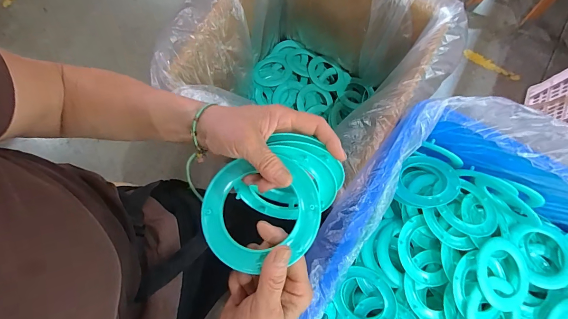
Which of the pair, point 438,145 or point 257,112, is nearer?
point 257,112

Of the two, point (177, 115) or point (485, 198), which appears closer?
point (177, 115)

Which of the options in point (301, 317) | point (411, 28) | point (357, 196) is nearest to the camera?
point (301, 317)

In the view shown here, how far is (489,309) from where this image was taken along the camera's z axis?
0.465 meters

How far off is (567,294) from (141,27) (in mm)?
1451

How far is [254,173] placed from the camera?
0.952 ft

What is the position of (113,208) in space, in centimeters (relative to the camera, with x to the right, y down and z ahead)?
(-19.6, 5.6, 35.2)

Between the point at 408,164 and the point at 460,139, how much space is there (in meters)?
0.093

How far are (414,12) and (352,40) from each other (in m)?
0.178

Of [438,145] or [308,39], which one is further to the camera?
[308,39]

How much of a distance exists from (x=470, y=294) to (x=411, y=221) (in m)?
0.135

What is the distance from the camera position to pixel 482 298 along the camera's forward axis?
1.524 ft

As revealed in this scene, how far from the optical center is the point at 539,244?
526mm

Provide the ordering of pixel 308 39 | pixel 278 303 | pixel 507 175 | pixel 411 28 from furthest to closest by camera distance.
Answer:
pixel 308 39, pixel 411 28, pixel 507 175, pixel 278 303

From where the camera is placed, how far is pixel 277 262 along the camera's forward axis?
0.243 metres

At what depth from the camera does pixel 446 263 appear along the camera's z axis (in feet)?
1.567

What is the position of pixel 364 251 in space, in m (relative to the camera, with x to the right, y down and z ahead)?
(0.134, 0.155, 0.512)

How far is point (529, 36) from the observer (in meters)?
1.217

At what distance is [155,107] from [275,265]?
18.9cm

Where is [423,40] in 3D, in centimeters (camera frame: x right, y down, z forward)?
(25.3, -21.6, 55.4)

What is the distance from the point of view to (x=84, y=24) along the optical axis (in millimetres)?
1264

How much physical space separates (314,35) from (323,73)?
0.102 metres

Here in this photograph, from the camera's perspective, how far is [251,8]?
24.87 inches
